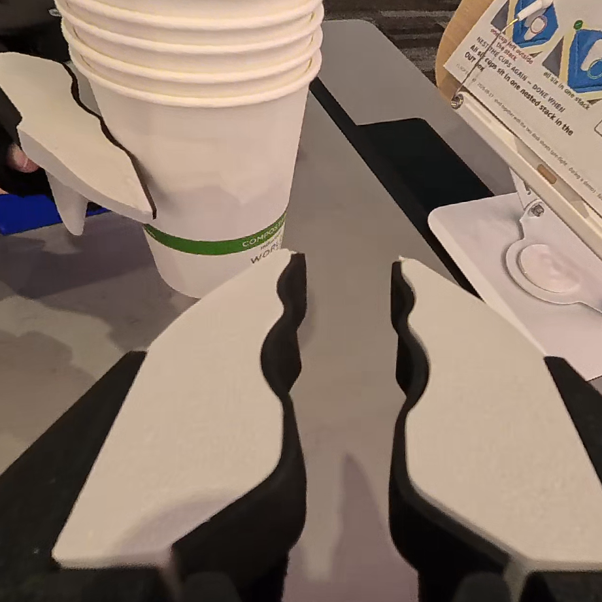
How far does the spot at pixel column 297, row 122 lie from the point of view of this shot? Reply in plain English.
Looks like 8.2 inches.
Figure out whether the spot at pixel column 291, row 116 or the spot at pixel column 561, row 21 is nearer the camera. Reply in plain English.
The spot at pixel column 291, row 116 is in front.
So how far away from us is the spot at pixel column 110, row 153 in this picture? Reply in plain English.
Roughly 7.9 inches from the viewpoint.
